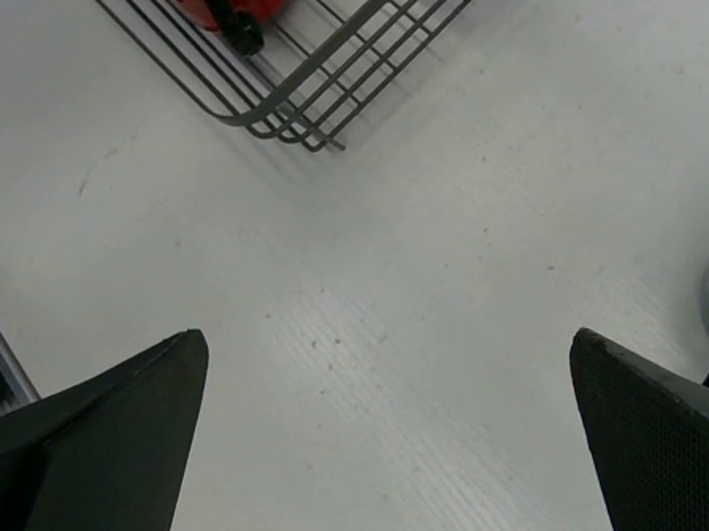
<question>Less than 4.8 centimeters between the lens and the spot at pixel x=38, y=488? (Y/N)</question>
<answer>N</answer>
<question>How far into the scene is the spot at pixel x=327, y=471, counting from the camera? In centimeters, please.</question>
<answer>The camera is 37.3 centimeters from the spot at pixel x=327, y=471.</answer>
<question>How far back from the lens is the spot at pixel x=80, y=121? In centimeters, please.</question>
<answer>Roughly 47.9 centimeters from the viewpoint.</answer>
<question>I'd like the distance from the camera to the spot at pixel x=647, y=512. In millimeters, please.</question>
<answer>The spot at pixel x=647, y=512 sits about 101 millimeters away.</answer>
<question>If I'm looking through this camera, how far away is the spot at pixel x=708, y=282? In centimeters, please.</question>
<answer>32.1 centimeters from the camera.</answer>
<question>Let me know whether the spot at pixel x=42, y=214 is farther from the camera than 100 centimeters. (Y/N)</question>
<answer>N</answer>
